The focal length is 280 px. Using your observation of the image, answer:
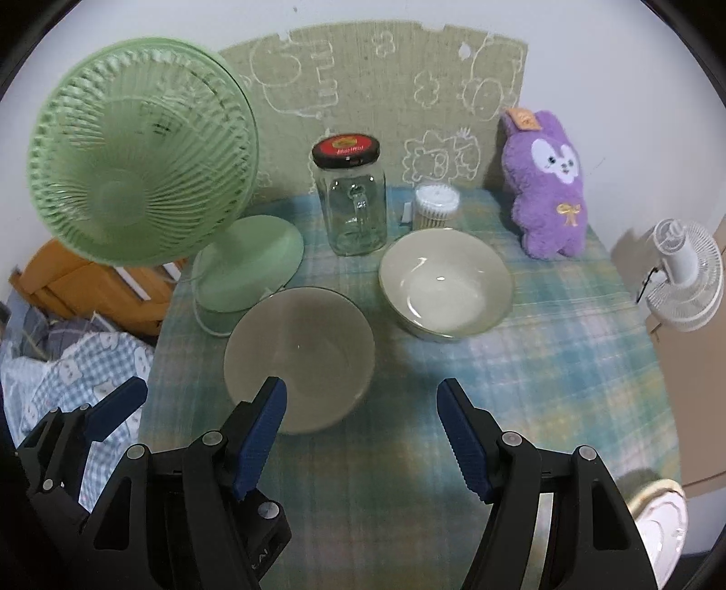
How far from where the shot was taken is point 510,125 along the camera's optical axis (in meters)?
0.280

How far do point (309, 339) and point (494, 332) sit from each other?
7.62 inches

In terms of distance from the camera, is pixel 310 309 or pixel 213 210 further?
pixel 310 309

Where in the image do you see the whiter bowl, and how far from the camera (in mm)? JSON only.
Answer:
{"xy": [447, 284], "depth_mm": 283}

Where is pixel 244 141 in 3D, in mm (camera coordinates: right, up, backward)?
(-83, 120, -160)

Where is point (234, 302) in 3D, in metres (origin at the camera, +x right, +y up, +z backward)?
(-0.156, 0.010, -0.319)

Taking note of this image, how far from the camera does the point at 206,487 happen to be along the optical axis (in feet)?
0.180

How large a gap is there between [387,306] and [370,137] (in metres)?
0.190

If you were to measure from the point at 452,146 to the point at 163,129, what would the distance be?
37.7 centimetres

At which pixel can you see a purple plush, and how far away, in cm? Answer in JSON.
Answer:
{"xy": [549, 182], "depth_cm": 27.3}

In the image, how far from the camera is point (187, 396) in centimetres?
26.3

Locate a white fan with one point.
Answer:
(685, 277)

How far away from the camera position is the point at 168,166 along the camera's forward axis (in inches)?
5.22

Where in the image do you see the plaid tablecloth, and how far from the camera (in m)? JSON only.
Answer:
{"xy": [567, 363], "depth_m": 0.248}

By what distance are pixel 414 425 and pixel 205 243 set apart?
258mm

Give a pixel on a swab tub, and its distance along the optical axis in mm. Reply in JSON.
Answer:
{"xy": [437, 207], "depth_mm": 295}

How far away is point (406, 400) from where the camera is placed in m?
0.250

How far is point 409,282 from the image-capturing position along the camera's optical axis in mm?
274

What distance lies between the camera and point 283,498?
20.5 cm

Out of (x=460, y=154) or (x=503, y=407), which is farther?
(x=460, y=154)

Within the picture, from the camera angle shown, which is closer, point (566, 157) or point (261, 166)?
point (566, 157)

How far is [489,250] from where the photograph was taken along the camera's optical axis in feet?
0.831
